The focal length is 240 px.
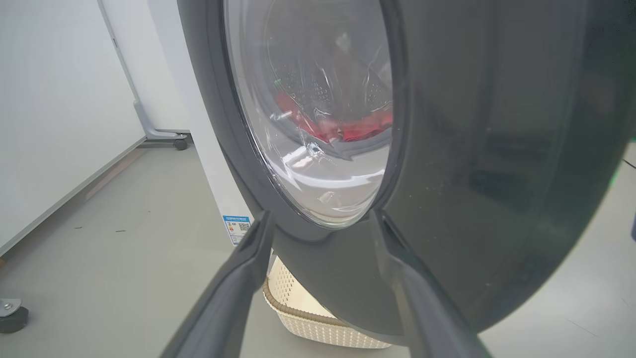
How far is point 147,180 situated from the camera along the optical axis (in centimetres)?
86.5

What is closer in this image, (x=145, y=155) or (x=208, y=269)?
(x=208, y=269)

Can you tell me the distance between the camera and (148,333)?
462 mm

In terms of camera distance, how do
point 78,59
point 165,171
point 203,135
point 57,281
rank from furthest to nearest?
point 165,171 > point 78,59 > point 57,281 > point 203,135

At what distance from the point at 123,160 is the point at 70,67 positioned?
16.02 inches

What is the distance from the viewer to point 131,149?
3.033 ft

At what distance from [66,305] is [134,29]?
2.681ft

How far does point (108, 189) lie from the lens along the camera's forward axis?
829 mm

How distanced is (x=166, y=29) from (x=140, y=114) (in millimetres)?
770

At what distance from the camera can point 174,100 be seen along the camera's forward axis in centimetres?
93.8

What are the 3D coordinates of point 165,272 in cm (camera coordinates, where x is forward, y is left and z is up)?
(57.2, 36.5, -23.6)

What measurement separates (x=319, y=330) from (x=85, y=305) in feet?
1.76

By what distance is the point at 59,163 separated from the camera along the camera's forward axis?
2.186 ft

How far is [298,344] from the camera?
0.44 meters

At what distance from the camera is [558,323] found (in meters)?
0.45

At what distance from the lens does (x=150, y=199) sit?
2.575 ft

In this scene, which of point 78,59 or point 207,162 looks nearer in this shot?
point 207,162

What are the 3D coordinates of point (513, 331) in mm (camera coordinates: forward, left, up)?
(446, -369, -301)

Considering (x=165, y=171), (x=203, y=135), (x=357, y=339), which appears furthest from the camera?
(x=165, y=171)

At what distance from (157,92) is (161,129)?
16.2 cm

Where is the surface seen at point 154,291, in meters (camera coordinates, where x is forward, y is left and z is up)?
(0.533, 0.366, -0.264)

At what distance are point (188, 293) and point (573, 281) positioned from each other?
86.5cm

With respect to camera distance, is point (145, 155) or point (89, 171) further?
point (145, 155)
